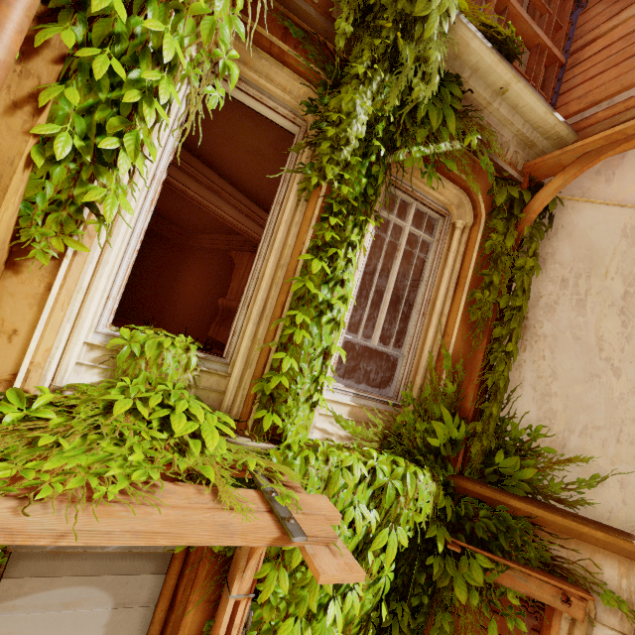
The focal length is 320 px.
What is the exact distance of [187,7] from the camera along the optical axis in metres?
2.24

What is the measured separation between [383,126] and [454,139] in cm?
103

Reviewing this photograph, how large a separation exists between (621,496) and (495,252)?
313cm

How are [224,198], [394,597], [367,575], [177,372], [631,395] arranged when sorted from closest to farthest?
[177,372]
[367,575]
[394,597]
[631,395]
[224,198]

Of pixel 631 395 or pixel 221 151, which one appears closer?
pixel 631 395

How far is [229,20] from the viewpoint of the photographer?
7.87 feet

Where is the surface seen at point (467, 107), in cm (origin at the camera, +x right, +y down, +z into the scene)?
(177, -247, 373)

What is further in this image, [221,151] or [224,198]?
[224,198]

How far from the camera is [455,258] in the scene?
4.19 metres

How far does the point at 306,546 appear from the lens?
1.84 metres

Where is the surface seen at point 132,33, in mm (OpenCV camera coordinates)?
(-1248, -1917, 2141)

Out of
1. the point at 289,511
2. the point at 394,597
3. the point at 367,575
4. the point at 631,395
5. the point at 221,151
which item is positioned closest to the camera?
the point at 289,511

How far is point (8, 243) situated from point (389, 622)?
4.84m

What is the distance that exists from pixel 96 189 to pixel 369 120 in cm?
261

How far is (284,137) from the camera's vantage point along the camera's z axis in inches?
189

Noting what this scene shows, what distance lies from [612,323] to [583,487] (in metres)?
1.98

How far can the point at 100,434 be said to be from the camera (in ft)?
7.14

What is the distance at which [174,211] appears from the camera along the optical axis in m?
10.1

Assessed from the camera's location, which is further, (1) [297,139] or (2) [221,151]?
(2) [221,151]

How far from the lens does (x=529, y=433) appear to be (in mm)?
3885

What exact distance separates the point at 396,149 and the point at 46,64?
299 centimetres

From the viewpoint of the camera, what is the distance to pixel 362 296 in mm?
10469

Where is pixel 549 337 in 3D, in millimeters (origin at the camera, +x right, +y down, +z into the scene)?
(2947, 259, 4039)
